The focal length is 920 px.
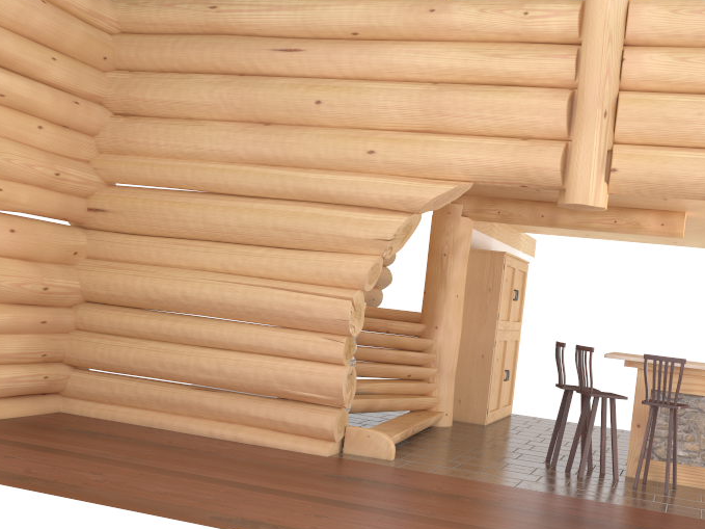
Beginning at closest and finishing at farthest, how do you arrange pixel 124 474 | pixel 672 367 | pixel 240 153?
pixel 124 474
pixel 672 367
pixel 240 153

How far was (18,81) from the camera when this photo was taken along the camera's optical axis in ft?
28.9

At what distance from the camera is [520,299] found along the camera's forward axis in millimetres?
14118

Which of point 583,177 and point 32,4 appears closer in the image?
point 583,177

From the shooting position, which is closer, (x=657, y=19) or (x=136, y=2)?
(x=657, y=19)

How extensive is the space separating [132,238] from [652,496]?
5.89m

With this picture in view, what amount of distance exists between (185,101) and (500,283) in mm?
5101

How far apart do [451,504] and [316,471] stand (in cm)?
138

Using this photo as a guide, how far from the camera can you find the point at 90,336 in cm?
993

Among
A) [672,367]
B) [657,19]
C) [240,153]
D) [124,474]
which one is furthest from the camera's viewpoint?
[240,153]

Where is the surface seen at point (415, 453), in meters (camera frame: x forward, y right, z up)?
(9.51, 0.66, -1.97)

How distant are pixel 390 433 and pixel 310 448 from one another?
0.95m

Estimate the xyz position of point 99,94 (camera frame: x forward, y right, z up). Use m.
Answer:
(9.96, -2.64, 1.77)

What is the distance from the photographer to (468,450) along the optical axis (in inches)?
397

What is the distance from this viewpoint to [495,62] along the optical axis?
859 centimetres

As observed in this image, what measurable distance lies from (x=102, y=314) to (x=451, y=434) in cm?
434

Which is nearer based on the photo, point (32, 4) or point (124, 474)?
point (124, 474)

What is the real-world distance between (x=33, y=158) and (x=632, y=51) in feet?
18.7

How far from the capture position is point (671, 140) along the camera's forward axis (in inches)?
315

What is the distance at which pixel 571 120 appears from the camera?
27.5 ft

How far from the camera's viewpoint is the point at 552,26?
842cm

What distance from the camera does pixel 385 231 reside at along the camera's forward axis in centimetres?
889

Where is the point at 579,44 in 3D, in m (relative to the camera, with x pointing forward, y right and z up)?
(8.49, 2.10, 2.03)
